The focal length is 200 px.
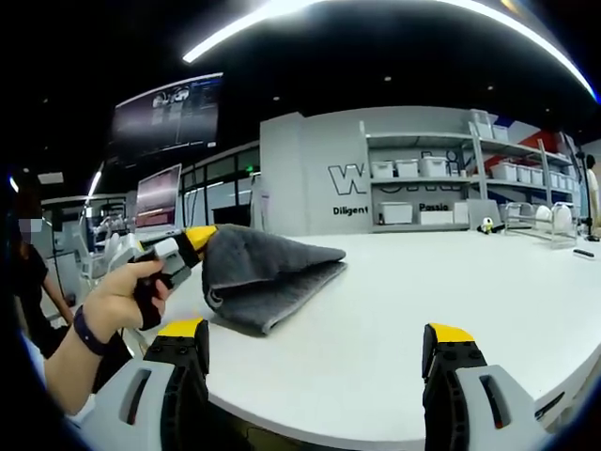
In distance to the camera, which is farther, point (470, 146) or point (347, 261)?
point (470, 146)

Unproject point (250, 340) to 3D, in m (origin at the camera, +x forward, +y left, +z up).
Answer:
(0.210, 0.077, -0.129)

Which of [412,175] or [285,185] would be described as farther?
[285,185]

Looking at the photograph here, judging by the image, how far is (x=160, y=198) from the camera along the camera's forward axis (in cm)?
59.3

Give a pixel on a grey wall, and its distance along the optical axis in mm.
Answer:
[319,188], 3020 mm

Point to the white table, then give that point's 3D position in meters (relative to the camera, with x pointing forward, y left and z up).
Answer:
(469, 282), at (0.297, -0.311, -0.093)

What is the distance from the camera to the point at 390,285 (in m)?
0.359

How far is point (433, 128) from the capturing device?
235.2cm

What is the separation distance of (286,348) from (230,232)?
0.180 metres

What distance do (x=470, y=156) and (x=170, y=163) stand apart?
11.600 ft

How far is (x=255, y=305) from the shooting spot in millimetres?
270

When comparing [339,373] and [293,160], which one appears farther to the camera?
[293,160]

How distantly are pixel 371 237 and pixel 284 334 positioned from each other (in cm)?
93.7

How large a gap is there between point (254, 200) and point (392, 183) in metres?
2.056

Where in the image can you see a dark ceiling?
[377,56]

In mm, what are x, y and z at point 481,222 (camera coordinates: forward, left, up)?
(1540, -1785, 143)

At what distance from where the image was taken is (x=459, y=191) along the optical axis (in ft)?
7.684

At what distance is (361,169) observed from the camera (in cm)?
280.2

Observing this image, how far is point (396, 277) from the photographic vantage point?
0.399m

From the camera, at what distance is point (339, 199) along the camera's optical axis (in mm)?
2956
